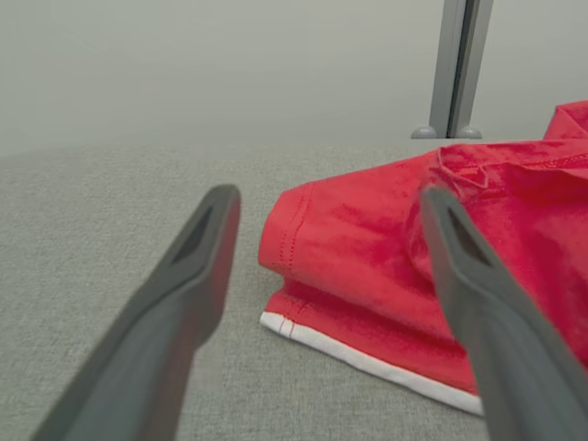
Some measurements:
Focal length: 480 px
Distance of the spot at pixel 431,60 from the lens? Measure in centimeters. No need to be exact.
approx. 64 centimetres
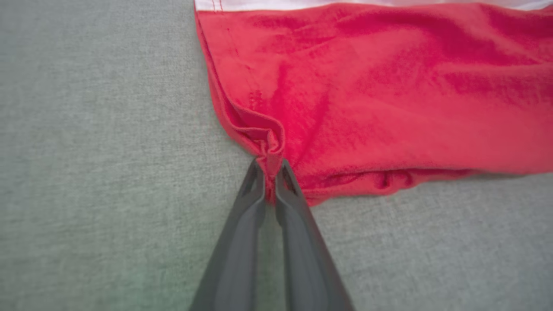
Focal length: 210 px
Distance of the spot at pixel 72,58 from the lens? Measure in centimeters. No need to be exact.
approx. 12 centimetres
